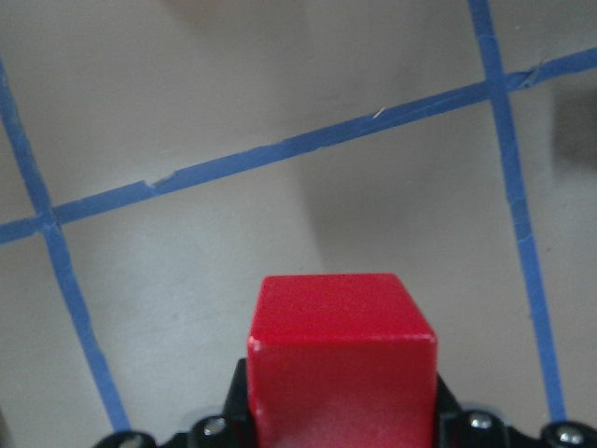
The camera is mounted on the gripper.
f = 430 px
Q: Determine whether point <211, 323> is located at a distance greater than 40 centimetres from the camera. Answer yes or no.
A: no
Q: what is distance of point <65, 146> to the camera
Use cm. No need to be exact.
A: about 22 centimetres
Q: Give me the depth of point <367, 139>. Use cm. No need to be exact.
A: about 23 centimetres
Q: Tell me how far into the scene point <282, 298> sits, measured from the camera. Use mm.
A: about 138 millimetres
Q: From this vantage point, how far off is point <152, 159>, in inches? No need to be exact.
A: about 9 inches
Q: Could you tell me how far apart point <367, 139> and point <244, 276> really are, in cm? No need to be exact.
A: about 10 centimetres
